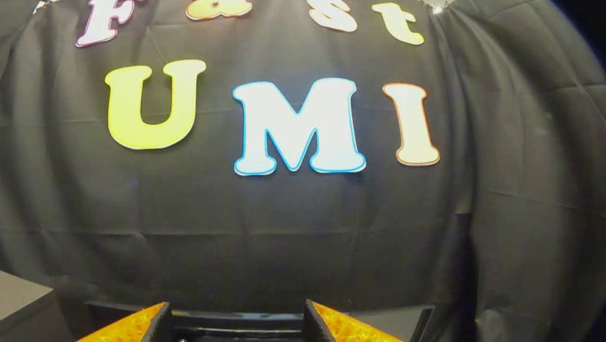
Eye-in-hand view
> Report the depth value at the point at (388, 120). In mm, please.
767
> How far from the camera would you say the point at (41, 181) is? In mm, please.
527
> How far does the camera sit from the point at (86, 123)? In mm, please.
612
> Can you measure the point at (388, 120) to the point at (112, 125)? In mm, please.
813
> Could you check which is nearer to the camera, the point at (112, 125) or the point at (378, 50)?
point at (112, 125)
> How far away does the point at (305, 288) sit from the point where this was shot? In mm, please.
685
> depth of the point at (154, 202)
In mm, please.
651
